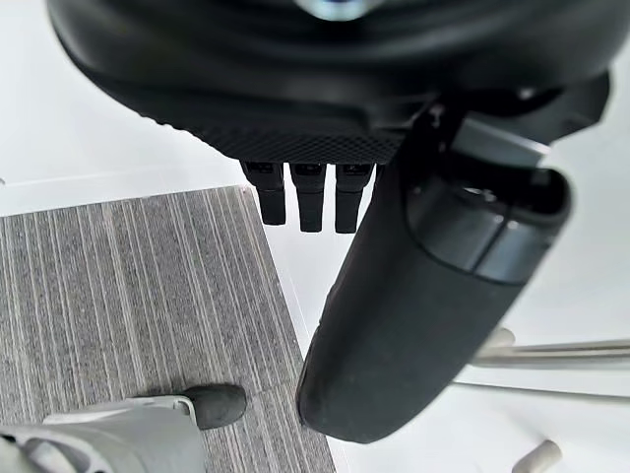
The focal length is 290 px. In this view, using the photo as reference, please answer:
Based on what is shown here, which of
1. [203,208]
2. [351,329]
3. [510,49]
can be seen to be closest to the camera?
[510,49]

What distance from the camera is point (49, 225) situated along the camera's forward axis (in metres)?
0.541

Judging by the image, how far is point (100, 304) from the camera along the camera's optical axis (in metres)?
0.529

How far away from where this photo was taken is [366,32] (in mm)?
39

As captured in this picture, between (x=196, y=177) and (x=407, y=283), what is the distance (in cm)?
62.7

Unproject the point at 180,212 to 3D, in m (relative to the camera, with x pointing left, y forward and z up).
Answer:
(0.311, 0.622, 0.080)

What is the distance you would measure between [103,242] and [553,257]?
68.3 cm

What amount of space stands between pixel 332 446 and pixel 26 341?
1.827 feet

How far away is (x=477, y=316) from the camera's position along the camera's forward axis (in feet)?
0.175

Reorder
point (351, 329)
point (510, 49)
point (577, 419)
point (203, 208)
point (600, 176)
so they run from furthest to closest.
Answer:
point (203, 208)
point (577, 419)
point (600, 176)
point (351, 329)
point (510, 49)

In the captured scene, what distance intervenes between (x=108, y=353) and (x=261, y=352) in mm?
260

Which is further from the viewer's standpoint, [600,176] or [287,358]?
[287,358]

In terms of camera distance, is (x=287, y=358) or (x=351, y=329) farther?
(x=287, y=358)

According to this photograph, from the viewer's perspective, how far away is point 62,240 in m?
0.542

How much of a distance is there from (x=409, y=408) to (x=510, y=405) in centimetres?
13.5

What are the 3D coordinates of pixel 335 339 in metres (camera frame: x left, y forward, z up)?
(-0.002, 0.066, -0.020)

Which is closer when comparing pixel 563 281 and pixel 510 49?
pixel 510 49

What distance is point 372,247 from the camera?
5.5 centimetres

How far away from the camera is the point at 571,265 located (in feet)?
0.417

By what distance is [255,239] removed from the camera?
0.652 meters

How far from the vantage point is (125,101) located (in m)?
0.053

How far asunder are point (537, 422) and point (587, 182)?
0.396ft

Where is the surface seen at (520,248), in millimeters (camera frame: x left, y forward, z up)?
(-30, 45, 0)
